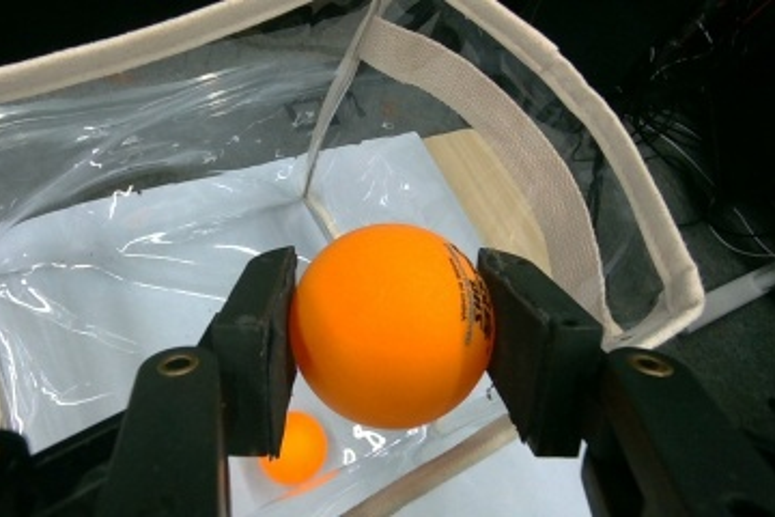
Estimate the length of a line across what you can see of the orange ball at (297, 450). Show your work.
Real span ~ 3.7 cm
Edge pixels: (279, 481), (315, 422)
Span in pixels = sqrt((315 - 279)**2 + (481 - 422)**2) = 69 px
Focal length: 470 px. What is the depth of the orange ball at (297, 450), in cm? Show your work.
Distance = focal length * real span / span in pixels = 470 * 3.7 / 69 = 25.2 cm
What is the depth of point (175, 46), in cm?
14.6
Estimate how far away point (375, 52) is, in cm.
22.7
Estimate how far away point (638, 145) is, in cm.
148.6
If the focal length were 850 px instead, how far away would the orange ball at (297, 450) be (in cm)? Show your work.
Distance = focal length * real span / span in pixels = 850 * 3.7 / 69 = 45.6 cm
